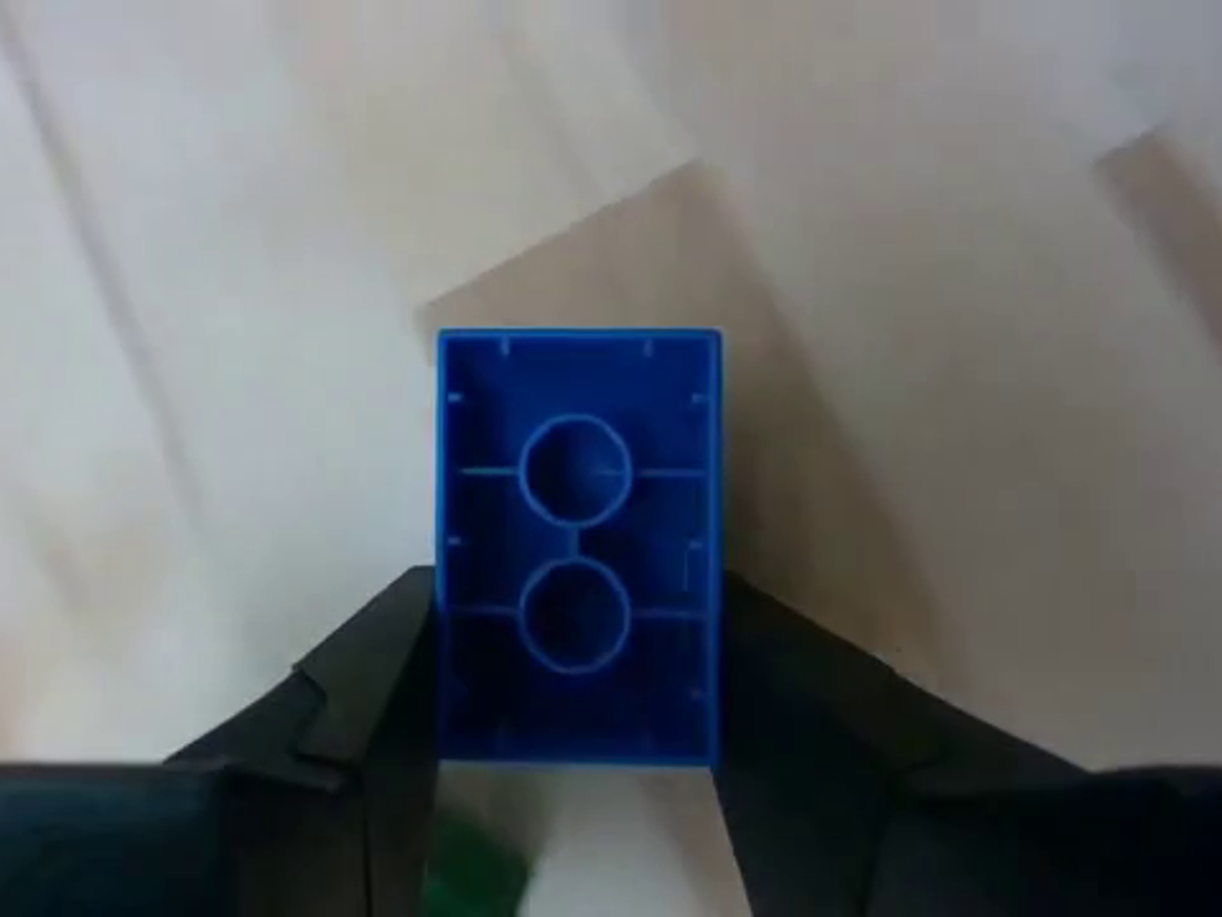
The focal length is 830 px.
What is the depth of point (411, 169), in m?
0.126
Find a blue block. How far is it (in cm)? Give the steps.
Location: (576, 408)
Endpoints: (577, 332), (577, 760)
Span in the image = 760 - 332 = 428 px
Actual span ≈ 4.8 cm
Distance from the camera = focal length · actual span / span in the image = 830 · 4.8 / 428 = 9.3 cm
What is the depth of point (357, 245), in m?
0.126
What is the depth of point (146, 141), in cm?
13.4
